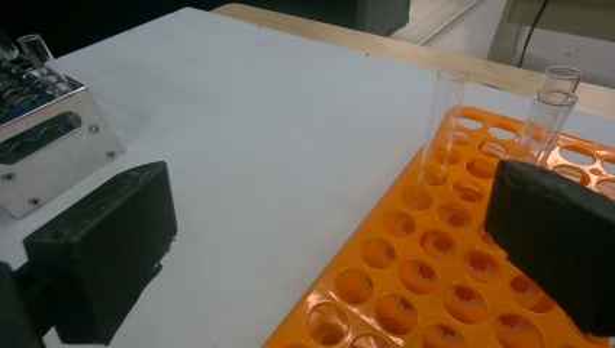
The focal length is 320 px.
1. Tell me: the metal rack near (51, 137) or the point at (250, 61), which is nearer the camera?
the metal rack near (51, 137)
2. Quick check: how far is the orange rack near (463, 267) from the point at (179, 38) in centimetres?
Roughly 51.9 cm in a straight line.
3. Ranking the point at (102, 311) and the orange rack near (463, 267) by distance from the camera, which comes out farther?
It would be the orange rack near (463, 267).
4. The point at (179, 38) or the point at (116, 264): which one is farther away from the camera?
The point at (179, 38) is further away.
